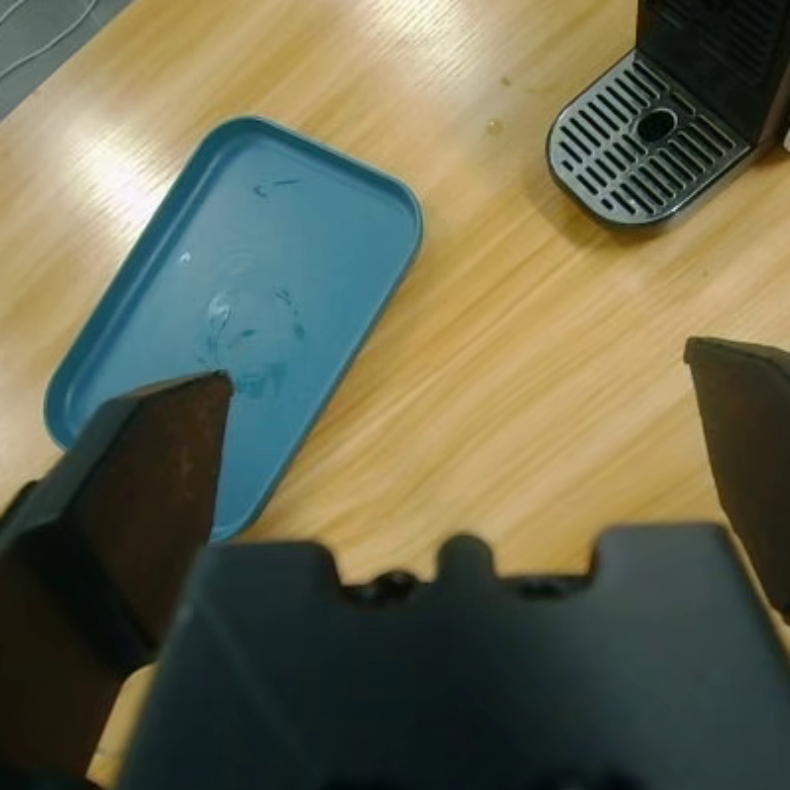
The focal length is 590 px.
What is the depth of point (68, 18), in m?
1.561
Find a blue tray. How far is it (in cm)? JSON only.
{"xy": [269, 263], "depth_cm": 36.0}
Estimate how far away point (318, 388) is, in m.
0.338
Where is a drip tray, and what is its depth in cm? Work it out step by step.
Location: (636, 151)
Endpoints: (589, 208), (691, 97)
Size in the image = sqrt((691 - 589)^2 + (208 - 97)^2) = 151 px
Actual size ≈ 7.4 cm
Depth = focal length * actual size / size in the image = 590 * 7.4 / 151 = 28.9 cm
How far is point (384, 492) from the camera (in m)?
0.319
